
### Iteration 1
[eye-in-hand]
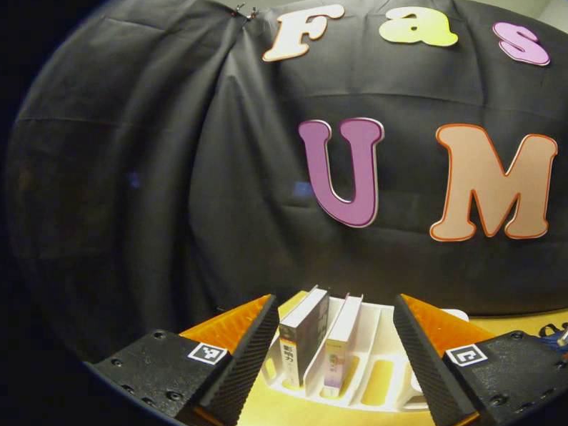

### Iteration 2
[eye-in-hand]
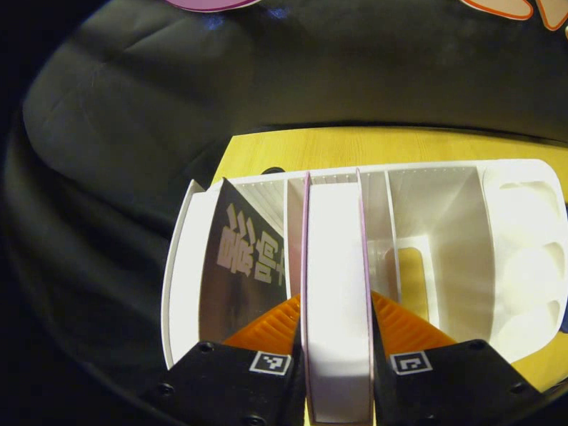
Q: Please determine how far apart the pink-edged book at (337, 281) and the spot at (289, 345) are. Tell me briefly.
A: Roughly 0.048 meters.
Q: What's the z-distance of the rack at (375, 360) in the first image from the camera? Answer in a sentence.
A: I'd say 0.389 meters.
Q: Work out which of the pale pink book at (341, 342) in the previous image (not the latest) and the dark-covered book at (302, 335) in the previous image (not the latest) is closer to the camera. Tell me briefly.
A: Closer: the pale pink book
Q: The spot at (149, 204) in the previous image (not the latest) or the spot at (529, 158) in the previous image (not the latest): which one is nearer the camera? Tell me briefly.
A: the spot at (529, 158) in the previous image (not the latest)
